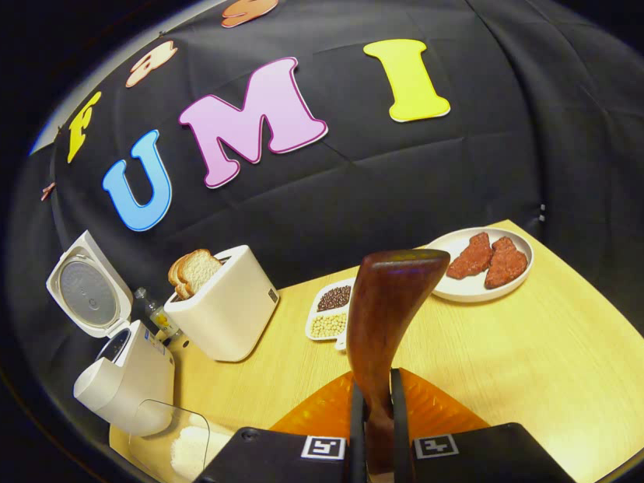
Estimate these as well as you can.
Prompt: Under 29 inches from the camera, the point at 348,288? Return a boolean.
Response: true

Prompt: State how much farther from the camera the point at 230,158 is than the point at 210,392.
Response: By about 9.7 inches.

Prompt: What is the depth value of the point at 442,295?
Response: Roughly 12.9 inches.

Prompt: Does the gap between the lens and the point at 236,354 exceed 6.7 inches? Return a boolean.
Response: true

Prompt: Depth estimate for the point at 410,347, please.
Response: It's about 11.2 inches away.

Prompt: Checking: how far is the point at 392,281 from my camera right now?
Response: Looks like 3.0 inches.

